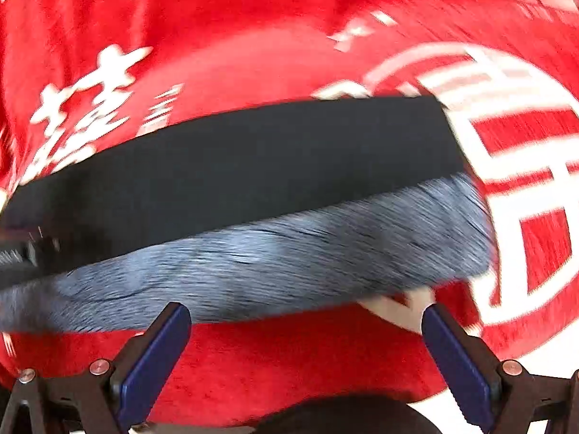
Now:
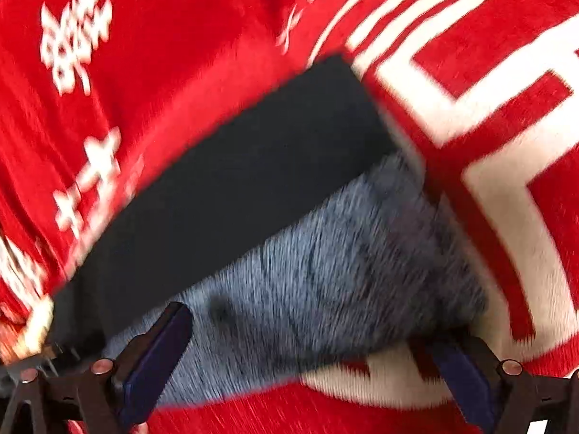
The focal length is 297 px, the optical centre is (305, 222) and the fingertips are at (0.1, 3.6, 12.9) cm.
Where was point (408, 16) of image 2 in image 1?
[473, 89]
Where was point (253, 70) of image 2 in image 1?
[313, 55]
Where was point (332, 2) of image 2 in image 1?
[403, 37]
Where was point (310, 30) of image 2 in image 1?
[377, 49]
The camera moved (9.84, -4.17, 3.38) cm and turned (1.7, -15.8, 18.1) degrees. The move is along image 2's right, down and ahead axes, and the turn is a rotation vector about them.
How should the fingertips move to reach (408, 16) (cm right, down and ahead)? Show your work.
In image 1: (473, 89)
Lens distortion: too large to triangulate
Depth: about 12.8 cm
Right of the camera: about 5.7 cm
Down from the camera: about -11.4 cm
Offset = (right, down, depth) - fingertips = (5.7, -11.4, 12.8) - (0.1, 3.6, 12.9) = (5.6, -15.0, -0.1) cm
Between the fingers? no
